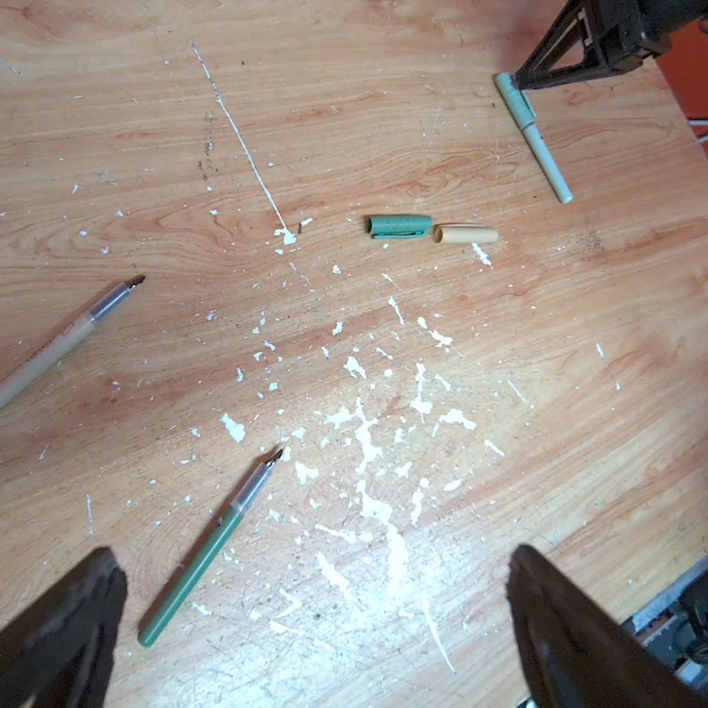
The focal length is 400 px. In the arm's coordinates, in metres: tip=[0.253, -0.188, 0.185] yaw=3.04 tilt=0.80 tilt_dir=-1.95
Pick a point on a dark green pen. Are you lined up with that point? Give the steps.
Dark green pen: at (206, 551)
Going straight down, the gripper lands at: (237, 507)
Offset right in the image: about -0.017 m
Offset up in the image: about -0.022 m
Image right, in the arm's axes = (cos(yaw), sin(yaw)) = (cos(3.04), sin(3.04)) = (-0.995, 0.101)
Image up, in the arm's axes = (-sin(yaw), cos(yaw)) = (-0.101, -0.995)
Move = offset right * image right + offset up * image up = -0.017 * (-0.995, 0.101) + (-0.022) * (-0.101, -0.995) = (0.019, 0.020) m
New position = tip + move = (0.253, -0.188) + (0.019, 0.020) = (0.272, -0.168) m
Length of the move = sqrt(0.019^2 + 0.020^2) = 0.028 m
Lined up (within 0.02 m)? 0.028 >= 0.02, so no
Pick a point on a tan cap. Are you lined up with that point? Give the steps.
Tan cap: at (466, 235)
Going straight down, the gripper lands at: (237, 507)
Offset right in the image: about 0.185 m
Offset up in the image: about 0.202 m
Image right, in the arm's axes = (cos(yaw), sin(yaw)) = (cos(3.04), sin(3.04)) = (-0.995, 0.101)
Image up, in the arm's axes = (-sin(yaw), cos(yaw)) = (-0.101, -0.995)
Move = offset right * image right + offset up * image up = 0.185 * (-0.995, 0.101) + 0.202 * (-0.101, -0.995) = (-0.204, -0.182) m
New position = tip + move = (0.253, -0.188) + (-0.204, -0.182) = (0.049, -0.370) m
Length of the move = sqrt((-0.204)^2 + (-0.182)^2) = 0.273 m
Lined up (within 0.02 m)? 0.273 >= 0.02, so no
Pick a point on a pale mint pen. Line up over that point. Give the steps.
Pale mint pen: at (547, 160)
Going straight down, the gripper lands at: (237, 507)
Offset right in the image: about 0.292 m
Offset up in the image: about 0.296 m
Image right, in the arm's axes = (cos(yaw), sin(yaw)) = (cos(3.04), sin(3.04)) = (-0.995, 0.101)
Image up, in the arm's axes = (-sin(yaw), cos(yaw)) = (-0.101, -0.995)
Move = offset right * image right + offset up * image up = 0.292 * (-0.995, 0.101) + 0.296 * (-0.101, -0.995) = (-0.320, -0.265) m
New position = tip + move = (0.253, -0.188) + (-0.320, -0.265) = (-0.067, -0.453) m
Length of the move = sqrt((-0.320)^2 + (-0.265)^2) = 0.415 m
Lined up already (within 0.02 m)? 0.415 >= 0.02, so no
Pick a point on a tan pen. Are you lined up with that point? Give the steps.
Tan pen: at (53, 353)
Going straight down, the gripper lands at: (237, 507)
Offset right in the image: about -0.113 m
Offset up in the image: about 0.085 m
Image right, in the arm's axes = (cos(yaw), sin(yaw)) = (cos(3.04), sin(3.04)) = (-0.995, 0.101)
Image up, in the arm's axes = (-sin(yaw), cos(yaw)) = (-0.101, -0.995)
Move = offset right * image right + offset up * image up = -0.113 * (-0.995, 0.101) + 0.085 * (-0.101, -0.995) = (0.104, -0.096) m
New position = tip + move = (0.253, -0.188) + (0.104, -0.096) = (0.357, -0.284) m
Length of the move = sqrt(0.104^2 + (-0.096)^2) = 0.142 m
Lined up (within 0.02 m)? 0.142 >= 0.02, so no
